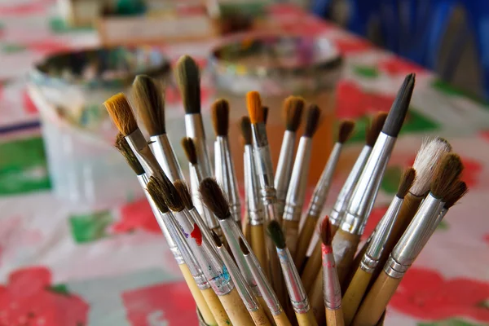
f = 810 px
Measured along its longest side, the metal ferrule at (367, 186) is about 4.3 cm.
Taking its longest dimension, the paintbrush bristles at (150, 103) measures about 2.5 cm.
Measured across, the metal ferrule at (367, 186) comes to 0.9 cm.
The paintbrush bristles at (150, 103) has a width of 1.2 cm.
Taking its longest dimension, the worn brush tip at (399, 107) measures about 2.6 cm.
